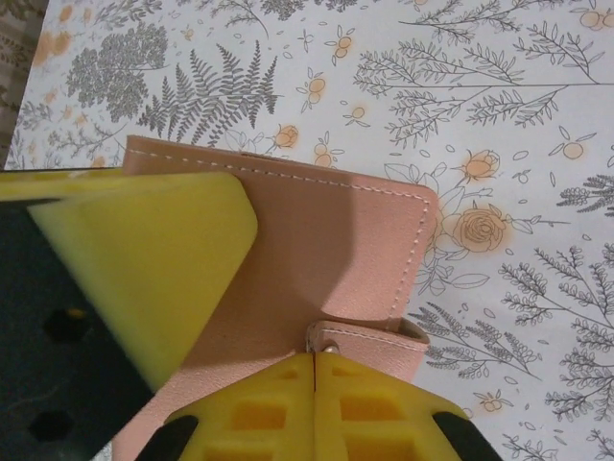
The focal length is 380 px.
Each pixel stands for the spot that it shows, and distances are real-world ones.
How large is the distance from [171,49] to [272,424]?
379mm

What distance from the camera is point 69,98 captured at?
0.423m

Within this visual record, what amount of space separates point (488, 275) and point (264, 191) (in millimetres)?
176

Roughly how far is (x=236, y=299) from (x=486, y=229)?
0.176 metres

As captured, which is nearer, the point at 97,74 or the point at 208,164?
the point at 208,164

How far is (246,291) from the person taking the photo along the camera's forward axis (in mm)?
95

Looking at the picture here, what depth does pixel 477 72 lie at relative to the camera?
0.235 metres

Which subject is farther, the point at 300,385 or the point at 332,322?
the point at 332,322

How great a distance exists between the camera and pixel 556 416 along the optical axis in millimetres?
193

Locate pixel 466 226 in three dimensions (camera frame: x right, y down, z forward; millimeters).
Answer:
(94, -2, 225)

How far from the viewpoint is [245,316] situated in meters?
0.096

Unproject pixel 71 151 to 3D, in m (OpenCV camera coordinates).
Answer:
(-0.262, -0.087, 0.407)

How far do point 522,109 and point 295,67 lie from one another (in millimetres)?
166

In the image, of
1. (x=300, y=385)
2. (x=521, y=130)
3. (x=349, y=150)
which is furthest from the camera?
(x=349, y=150)

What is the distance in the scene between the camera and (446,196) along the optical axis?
9.14 inches

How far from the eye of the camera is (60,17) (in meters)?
0.456

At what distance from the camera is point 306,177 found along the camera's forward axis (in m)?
0.088

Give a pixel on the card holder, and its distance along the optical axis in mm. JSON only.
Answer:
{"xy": [326, 241], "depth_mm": 93}
